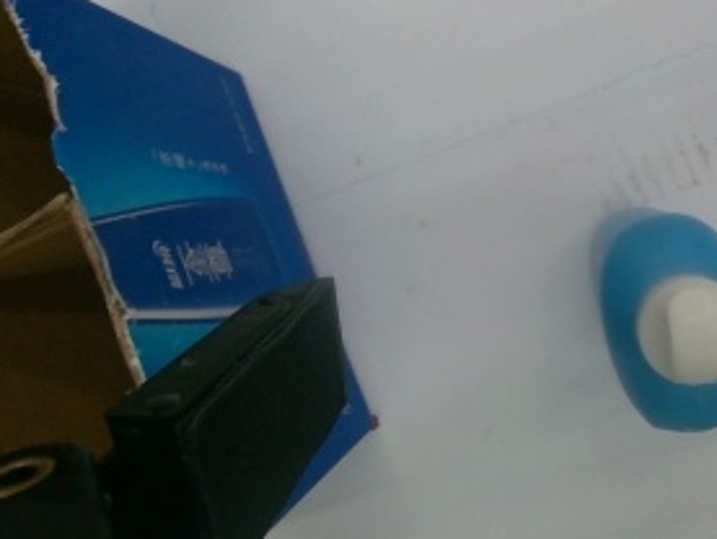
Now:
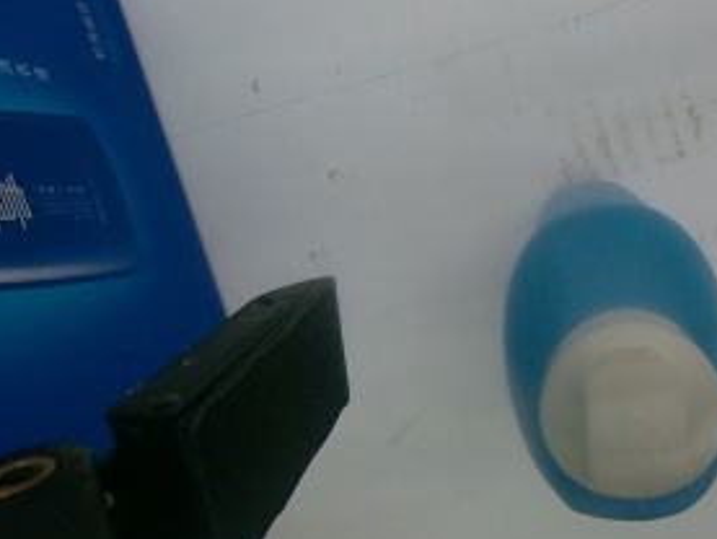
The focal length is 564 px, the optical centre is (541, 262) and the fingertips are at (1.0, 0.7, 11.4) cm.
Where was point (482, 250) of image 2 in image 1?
[548, 272]
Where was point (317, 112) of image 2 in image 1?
[408, 176]
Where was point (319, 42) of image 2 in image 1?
[406, 123]
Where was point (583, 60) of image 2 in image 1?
[612, 117]
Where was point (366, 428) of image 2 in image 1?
[462, 430]
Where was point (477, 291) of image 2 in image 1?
[548, 306]
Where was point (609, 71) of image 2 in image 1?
[633, 123]
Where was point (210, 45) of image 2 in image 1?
[323, 134]
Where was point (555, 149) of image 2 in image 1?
[596, 187]
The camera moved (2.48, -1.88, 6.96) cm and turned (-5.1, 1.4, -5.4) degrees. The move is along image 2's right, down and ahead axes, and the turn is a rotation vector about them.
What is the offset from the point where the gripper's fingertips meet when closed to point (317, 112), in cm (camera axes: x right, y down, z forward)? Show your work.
Same point in image 1: (408, 176)
Lens distortion: small
With the camera's turn undone = (408, 176) rotated by (5.1, -1.4, 5.4) degrees = (402, 110)
Parallax in x = 402 - 317 = 85 px
Pixels from centre = 402 - 541 = -139 px
Depth = (focal length * move right - pixels from centre * move ahead) / parallax = (564 * 2.48 - (-139) * 6.96) / 85 = (1398.72 - (-967.44)) / 85 = 2366.16 / 85 = 27.8 cm
Right of the camera = (x - centre x) * depth / focal length = (317 - 541) * 27.8 / 564 = -11.0 cm
Down from the camera = (y - centre y) * depth / focal length = (112 - 262) * 27.8 / 564 = -7.4 cm
From the fingertips = (right, down, depth) - fingertips = (-11.0, -7.4, 27.8) - (1.0, 0.7, 11.4) = (-12.0, -8.1, 16.4) cm
Would closing now pinch that exact spot? no
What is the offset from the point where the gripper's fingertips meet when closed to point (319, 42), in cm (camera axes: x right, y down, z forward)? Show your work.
Same point in image 1: (406, 123)
Lens distortion: small
With the camera's turn undone = (406, 123) rotated by (5.1, -1.4, 5.4) degrees = (404, 54)
Parallax in x = 404 - 319 = 85 px
Pixels from centre = 404 - 541 = -137 px
Depth = (focal length * move right - pixels from centre * move ahead) / parallax = (564 * 2.48 - (-137) * 6.96) / 85 = (1398.72 - (-953.52)) / 85 = 2352.24 / 85 = 27.7 cm
Right of the camera: about -11.0 cm
Down from the camera: about -10.9 cm
From the fingertips = (right, down, depth) - fingertips = (-11.0, -10.9, 27.7) - (1.0, 0.7, 11.4) = (-12.0, -11.6, 16.3) cm
Would closing now pinch that exact spot? no
